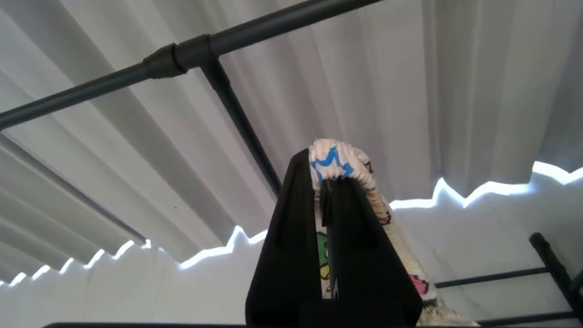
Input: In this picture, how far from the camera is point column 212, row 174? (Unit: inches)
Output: 46.5 in.
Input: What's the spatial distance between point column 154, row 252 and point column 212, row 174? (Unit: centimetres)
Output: 71.5 cm.
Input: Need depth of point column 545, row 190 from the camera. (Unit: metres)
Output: 1.178 m.
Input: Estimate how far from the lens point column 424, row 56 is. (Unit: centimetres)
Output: 83.1 cm.
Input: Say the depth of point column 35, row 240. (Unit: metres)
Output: 1.568 m.
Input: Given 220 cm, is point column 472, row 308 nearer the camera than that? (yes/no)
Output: Yes.
